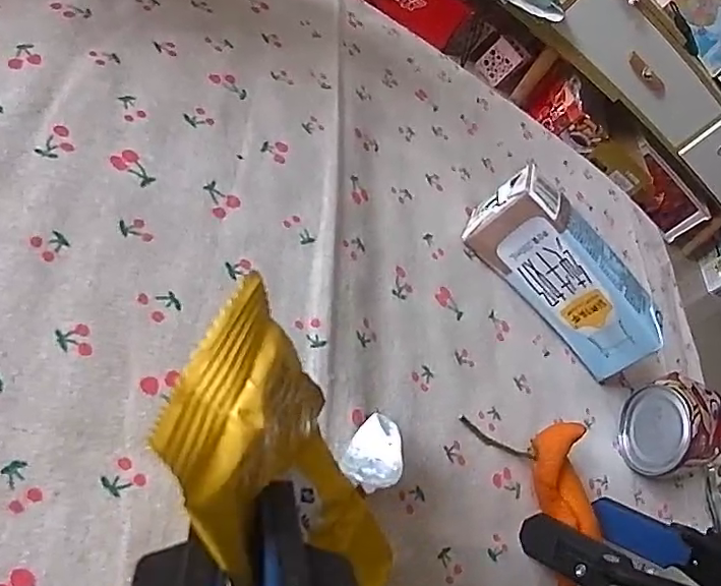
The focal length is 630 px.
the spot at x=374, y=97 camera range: 342 mm
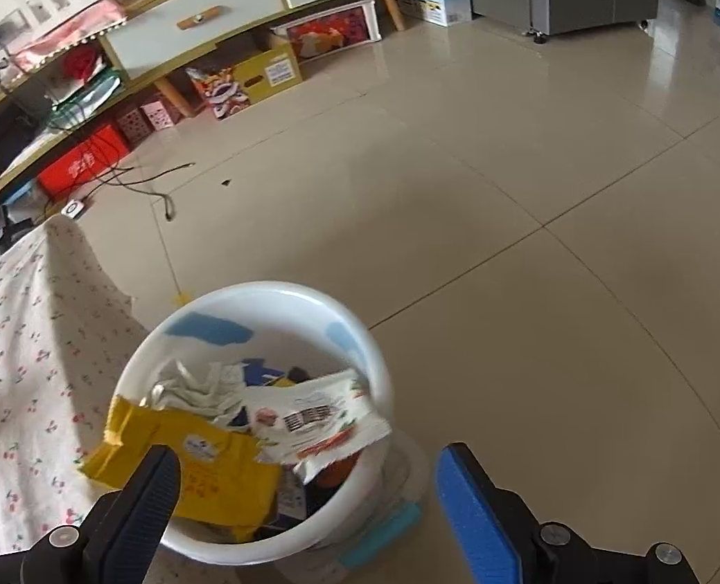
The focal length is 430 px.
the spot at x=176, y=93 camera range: 1060 mm
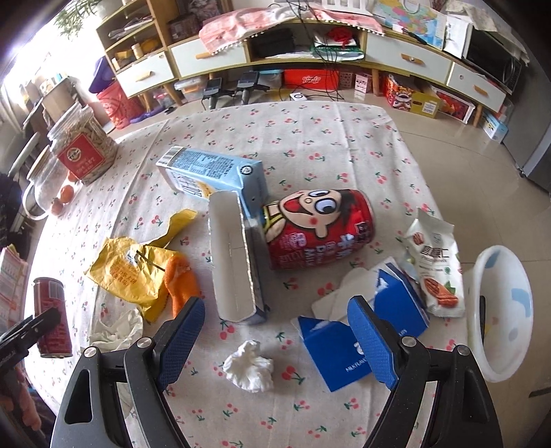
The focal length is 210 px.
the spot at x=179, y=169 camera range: 184 mm
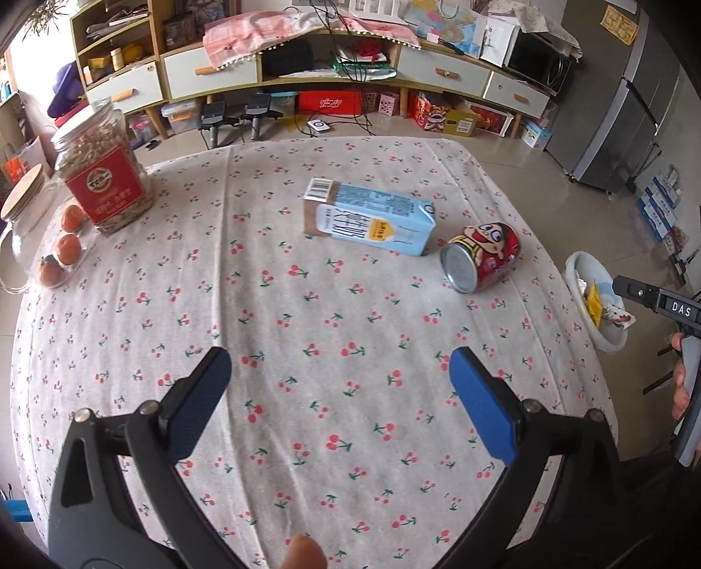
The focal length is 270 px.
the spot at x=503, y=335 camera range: 224 mm
